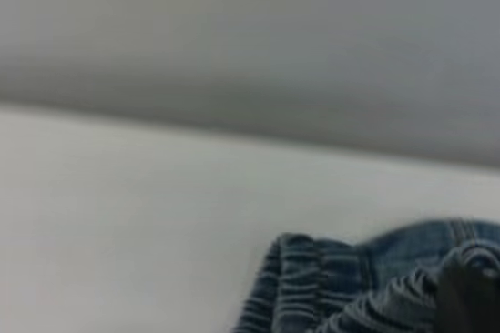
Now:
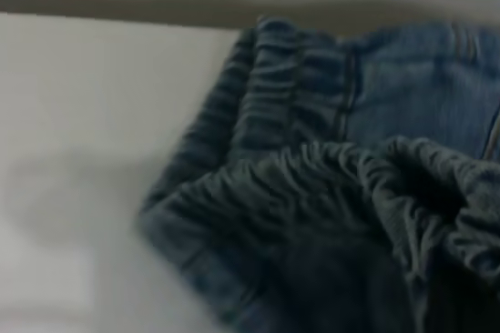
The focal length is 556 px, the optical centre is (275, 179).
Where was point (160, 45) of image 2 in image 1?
[245, 186]
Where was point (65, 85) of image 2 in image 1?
[172, 209]
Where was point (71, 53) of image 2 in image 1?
[179, 188]
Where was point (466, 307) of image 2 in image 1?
on the gripper
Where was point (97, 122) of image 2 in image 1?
[193, 237]
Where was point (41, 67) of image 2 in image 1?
[156, 197]
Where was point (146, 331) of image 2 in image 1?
out of view
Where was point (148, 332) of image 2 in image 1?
out of view
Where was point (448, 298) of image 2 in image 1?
on the gripper
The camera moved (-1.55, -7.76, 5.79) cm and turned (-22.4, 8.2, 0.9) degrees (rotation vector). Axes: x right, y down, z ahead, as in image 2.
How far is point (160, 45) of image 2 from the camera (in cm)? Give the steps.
In image 1: (245, 186)
Lens distortion: small
Without the rotation = (245, 186) rotated by (22.4, -8.2, -0.9) degrees = (156, -43)
Parallax in y = -43 - 45 = -88 px
Pixels from centre = -43 - 179 = -222 px
Depth = (focal length * move down - pixels from centre * move ahead) / parallax = (556 * (-7.76) - (-222) * 5.79) / (-88) = (-4314.56 - (-1285.38)) / (-88) = -3029.18 / (-88) = 34.4 cm
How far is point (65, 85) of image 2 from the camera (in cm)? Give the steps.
In image 1: (172, 209)
Lens distortion: small
Without the rotation = (172, 209) rotated by (22.4, -8.2, -0.9) degrees = (76, -17)
Parallax in y = -17 - 85 = -102 px
Pixels from centre = -17 - 179 = -196 px
Depth = (focal length * move down - pixels from centre * move ahead) / parallax = (556 * (-7.76) - (-196) * 5.79) / (-102) = (-4314.56 - (-1134.84)) / (-102) = -3179.72 / (-102) = 31.2 cm
